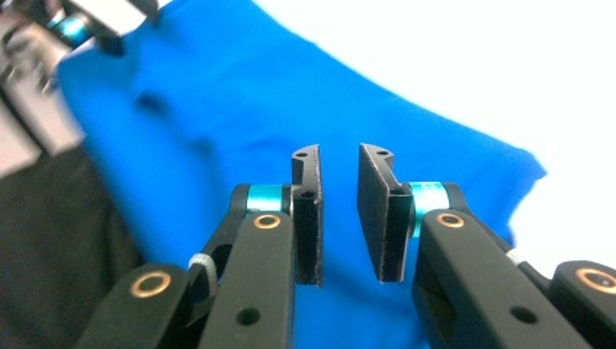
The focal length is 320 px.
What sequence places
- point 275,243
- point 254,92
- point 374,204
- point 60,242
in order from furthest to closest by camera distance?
point 60,242
point 254,92
point 374,204
point 275,243

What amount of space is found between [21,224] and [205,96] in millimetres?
226

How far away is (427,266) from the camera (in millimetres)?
71

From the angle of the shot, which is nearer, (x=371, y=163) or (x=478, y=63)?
(x=371, y=163)

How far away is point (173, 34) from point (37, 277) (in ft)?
0.785

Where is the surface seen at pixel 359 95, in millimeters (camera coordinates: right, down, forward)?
(38, -58, 233)

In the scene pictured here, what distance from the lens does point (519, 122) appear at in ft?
0.724

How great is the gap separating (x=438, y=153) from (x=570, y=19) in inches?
8.39

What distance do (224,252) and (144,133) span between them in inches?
6.96

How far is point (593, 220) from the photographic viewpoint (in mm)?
186

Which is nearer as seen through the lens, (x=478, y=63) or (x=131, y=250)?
(x=478, y=63)

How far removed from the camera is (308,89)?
9.34 inches

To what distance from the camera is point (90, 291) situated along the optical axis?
0.957 ft

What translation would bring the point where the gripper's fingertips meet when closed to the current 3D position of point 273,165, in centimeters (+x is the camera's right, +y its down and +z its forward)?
(-3.1, -1.2, 9.6)

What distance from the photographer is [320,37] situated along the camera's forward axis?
0.902 feet

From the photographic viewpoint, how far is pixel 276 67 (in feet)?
0.836

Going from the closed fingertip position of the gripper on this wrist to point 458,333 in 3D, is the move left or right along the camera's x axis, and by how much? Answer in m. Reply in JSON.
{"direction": "right", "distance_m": 0.019}

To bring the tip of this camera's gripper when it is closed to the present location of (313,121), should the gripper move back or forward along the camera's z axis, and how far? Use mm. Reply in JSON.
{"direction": "forward", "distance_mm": 108}

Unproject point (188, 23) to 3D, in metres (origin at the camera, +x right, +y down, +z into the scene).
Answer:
(-0.102, -0.128, 0.268)

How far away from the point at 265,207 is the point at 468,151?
17.4 cm

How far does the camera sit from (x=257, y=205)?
0.263 ft

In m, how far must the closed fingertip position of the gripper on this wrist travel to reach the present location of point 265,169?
0.102

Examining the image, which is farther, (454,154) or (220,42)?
(220,42)

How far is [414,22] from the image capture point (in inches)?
11.30

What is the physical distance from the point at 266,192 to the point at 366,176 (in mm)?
34

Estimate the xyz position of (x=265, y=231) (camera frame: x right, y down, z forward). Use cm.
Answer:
(-0.9, 1.2, 6.7)

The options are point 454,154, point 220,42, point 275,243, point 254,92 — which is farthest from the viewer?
point 220,42
